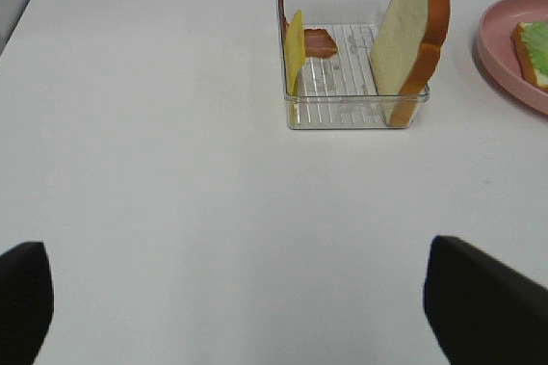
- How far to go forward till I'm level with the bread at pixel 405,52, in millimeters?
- 336 mm
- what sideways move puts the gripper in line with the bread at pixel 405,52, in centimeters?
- Right by 15.8 cm
